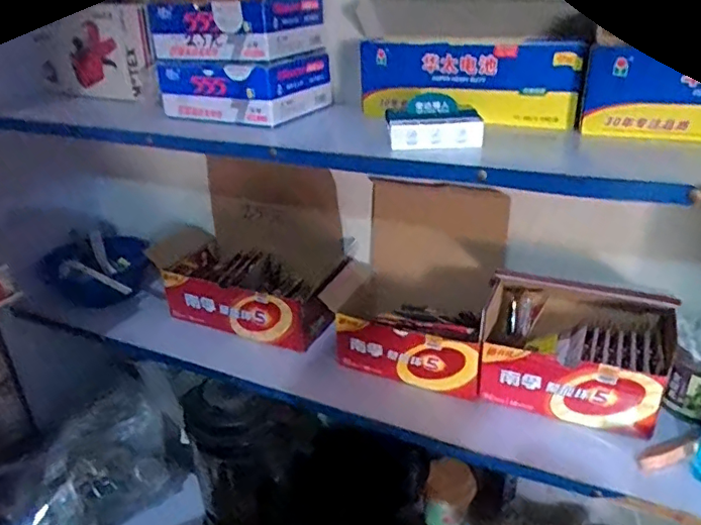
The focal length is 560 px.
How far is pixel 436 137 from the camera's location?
0.554 metres

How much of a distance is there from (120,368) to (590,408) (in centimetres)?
71.1

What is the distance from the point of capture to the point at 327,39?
746 mm

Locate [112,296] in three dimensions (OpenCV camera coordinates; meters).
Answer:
(-0.406, 0.058, 0.962)

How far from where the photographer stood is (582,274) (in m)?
0.746

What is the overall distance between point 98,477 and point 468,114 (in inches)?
30.03

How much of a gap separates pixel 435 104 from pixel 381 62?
4.91 inches

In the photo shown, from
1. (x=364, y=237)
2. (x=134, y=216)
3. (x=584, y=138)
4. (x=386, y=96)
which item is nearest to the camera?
(x=584, y=138)

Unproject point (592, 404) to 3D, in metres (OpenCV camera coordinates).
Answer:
(0.275, 0.161, 0.641)

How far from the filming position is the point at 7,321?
0.835 metres

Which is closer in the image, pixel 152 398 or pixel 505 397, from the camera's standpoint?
pixel 505 397

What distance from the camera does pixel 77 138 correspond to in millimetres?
666

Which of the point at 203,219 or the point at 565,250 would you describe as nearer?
the point at 565,250

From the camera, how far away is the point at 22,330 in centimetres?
85.4

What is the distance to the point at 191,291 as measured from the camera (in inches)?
33.93

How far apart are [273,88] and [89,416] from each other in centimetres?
63.6

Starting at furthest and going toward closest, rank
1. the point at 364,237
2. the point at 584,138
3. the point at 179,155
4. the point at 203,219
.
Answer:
the point at 203,219
the point at 179,155
the point at 364,237
the point at 584,138

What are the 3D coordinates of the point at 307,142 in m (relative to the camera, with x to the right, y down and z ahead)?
(-0.059, -0.164, 0.772)

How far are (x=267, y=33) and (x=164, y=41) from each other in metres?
0.166

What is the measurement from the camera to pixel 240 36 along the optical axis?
2.141 feet

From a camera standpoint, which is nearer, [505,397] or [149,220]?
[505,397]

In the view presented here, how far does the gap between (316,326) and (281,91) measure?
1.130ft

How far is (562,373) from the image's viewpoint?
64.8cm
